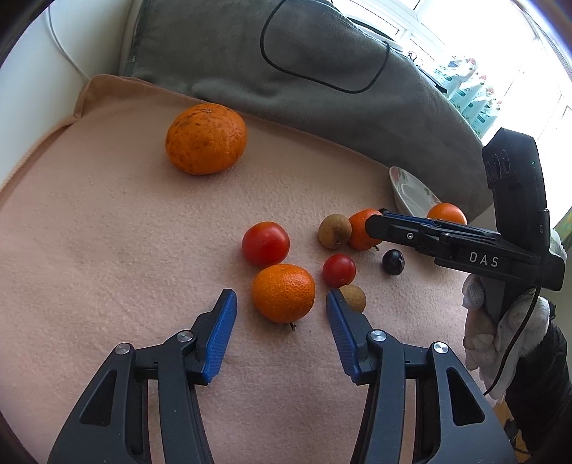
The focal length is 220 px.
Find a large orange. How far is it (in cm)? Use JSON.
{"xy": [205, 140], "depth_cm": 14.5}
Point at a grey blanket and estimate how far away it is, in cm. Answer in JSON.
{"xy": [292, 63], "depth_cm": 20.6}
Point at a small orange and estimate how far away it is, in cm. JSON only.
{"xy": [282, 289], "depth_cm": 11.4}
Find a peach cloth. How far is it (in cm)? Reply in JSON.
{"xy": [118, 245], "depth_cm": 11.1}
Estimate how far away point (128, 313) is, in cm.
9.2
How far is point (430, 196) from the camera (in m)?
0.33
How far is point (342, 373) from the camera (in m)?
0.12
